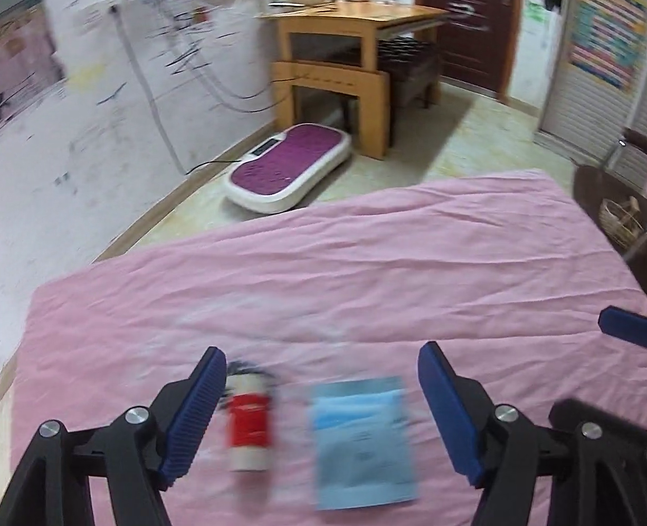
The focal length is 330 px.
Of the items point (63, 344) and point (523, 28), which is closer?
point (63, 344)

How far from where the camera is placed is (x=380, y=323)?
0.673 ft

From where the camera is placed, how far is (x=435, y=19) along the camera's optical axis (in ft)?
4.79

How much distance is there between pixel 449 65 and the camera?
90.30 inches

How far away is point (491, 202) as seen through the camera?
0.28m

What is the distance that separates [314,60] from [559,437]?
1752 mm

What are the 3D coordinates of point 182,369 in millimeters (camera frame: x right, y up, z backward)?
(-91, -69, -189)

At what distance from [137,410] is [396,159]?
1.70 m

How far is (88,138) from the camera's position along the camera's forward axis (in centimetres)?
91.6

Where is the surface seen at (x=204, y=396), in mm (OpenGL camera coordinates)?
(-38, -43, -93)

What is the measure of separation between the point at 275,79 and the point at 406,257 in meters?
1.68

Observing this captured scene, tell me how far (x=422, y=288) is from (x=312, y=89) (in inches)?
74.39

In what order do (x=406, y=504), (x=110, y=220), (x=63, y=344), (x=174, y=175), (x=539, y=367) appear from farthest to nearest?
(x=174, y=175)
(x=110, y=220)
(x=63, y=344)
(x=539, y=367)
(x=406, y=504)

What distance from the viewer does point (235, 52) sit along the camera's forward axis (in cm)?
127.7

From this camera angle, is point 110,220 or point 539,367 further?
point 110,220

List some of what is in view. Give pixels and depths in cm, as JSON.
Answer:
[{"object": "light blue packet", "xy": [363, 441], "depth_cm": 14.9}, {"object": "wooden desk", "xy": [370, 51], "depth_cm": 121.8}, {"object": "pink cloth", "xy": [371, 278], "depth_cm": 22.8}, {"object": "small red-and-white bottle", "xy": [250, 428], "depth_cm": 14.9}]

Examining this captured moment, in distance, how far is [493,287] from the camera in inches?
8.56

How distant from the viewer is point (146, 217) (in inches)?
51.73
